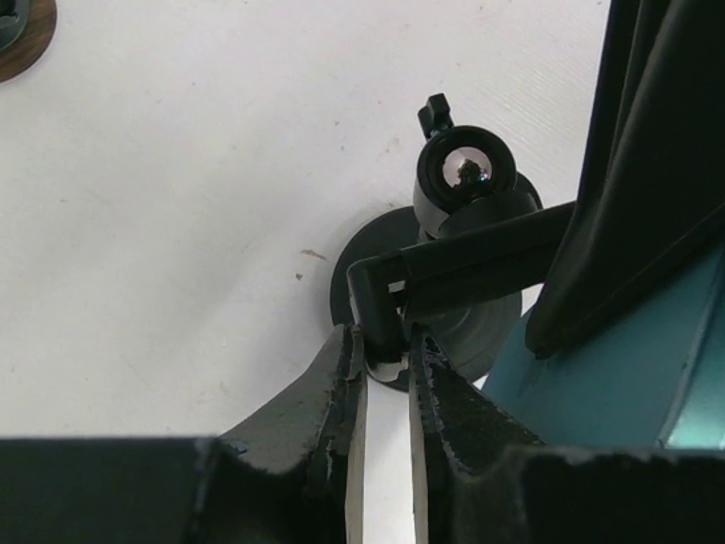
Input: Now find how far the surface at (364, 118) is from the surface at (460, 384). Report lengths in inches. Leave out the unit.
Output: 11.6
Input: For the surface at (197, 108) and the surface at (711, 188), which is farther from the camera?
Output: surface at (197, 108)
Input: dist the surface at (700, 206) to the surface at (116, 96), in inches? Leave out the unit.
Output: 14.5
